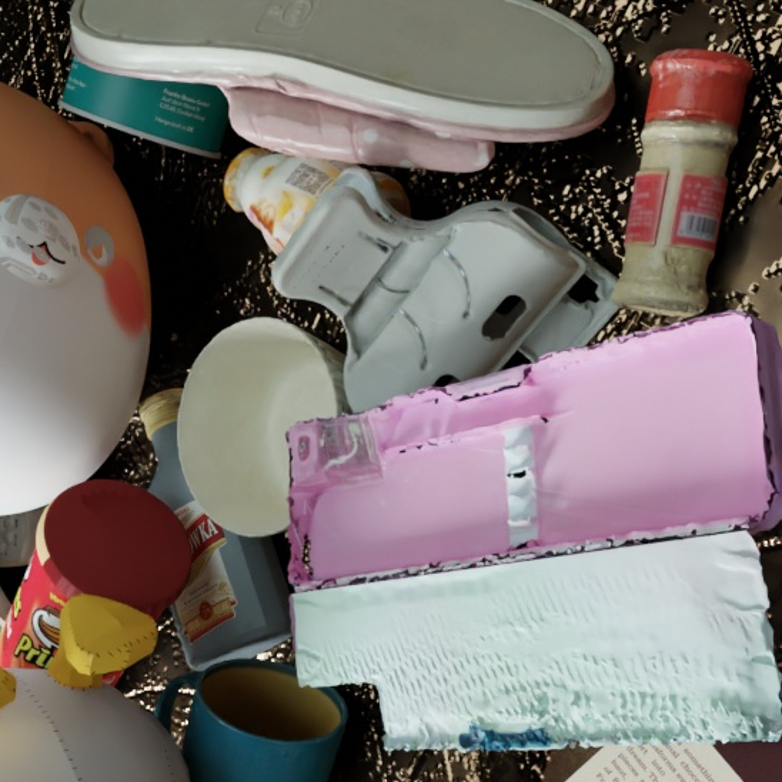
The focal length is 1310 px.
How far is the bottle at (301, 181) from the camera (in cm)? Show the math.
Opposite edges: (223, 180), (409, 214)
Real span: about 10.0 cm
Apparent span = sqrt((409 - 223)^2 + (214 - 180)^2) = 189 px
Depth = focal length * real span / apparent span = 1310 * 10.0 / 189 = 69.3 cm
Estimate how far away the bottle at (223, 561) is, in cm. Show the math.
Opposite edges: (181, 389), (239, 657)
Real span: about 16.1 cm
Apparent span = sqrt((239 - 181)^2 + (657 - 389)^2) = 274 px
Depth = focal length * real span / apparent span = 1310 * 16.1 / 274 = 77.0 cm
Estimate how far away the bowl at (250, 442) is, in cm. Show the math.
Opposite edges: (261, 317), (261, 537)
Real span: about 11.9 cm
Apparent span = 537 - 317 = 220 px
Depth = focal length * real span / apparent span = 1310 * 11.9 / 220 = 70.9 cm
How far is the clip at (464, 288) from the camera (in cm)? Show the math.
Opposite edges: (272, 284), (615, 284)
Real span: about 16.1 cm
Apparent span = 615 - 272 = 343 px
Depth = focal length * real span / apparent span = 1310 * 16.1 / 343 = 61.5 cm
